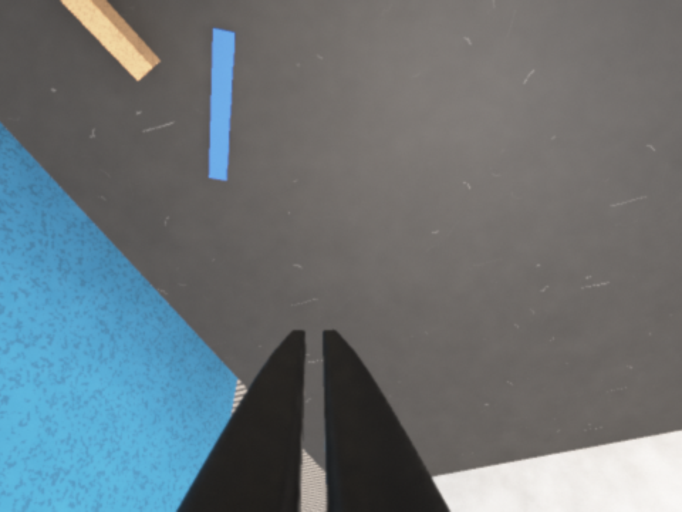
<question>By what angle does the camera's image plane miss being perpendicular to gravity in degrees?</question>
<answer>38°</answer>
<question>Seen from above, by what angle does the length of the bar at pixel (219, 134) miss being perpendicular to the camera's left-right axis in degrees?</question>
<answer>16°</answer>
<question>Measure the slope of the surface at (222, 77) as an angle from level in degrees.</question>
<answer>0°</answer>
